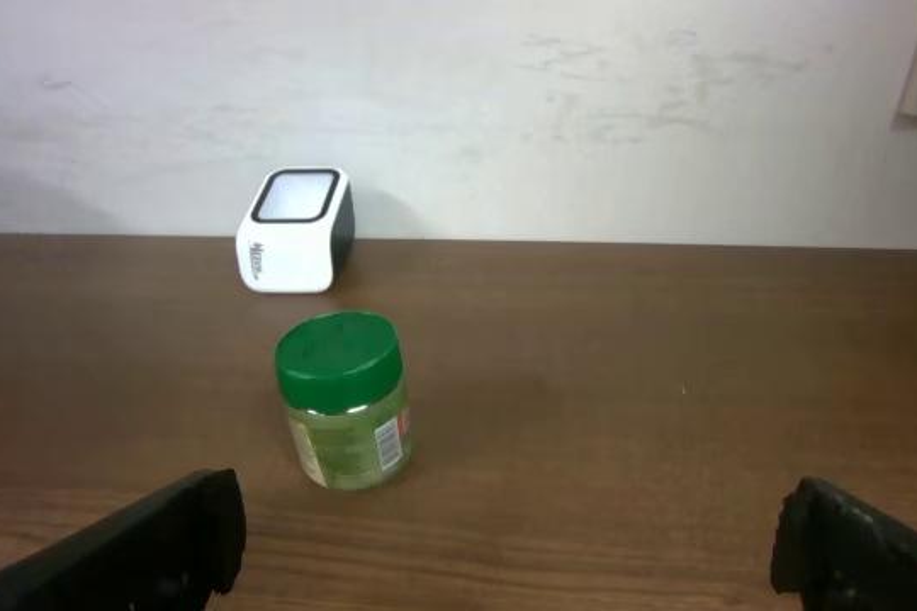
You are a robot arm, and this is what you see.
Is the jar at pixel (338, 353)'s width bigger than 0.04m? yes
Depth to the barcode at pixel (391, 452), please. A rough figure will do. 31cm
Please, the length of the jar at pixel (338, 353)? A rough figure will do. 10cm
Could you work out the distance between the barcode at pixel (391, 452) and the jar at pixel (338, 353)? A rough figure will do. 7cm
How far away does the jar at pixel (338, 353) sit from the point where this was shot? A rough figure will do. 29cm
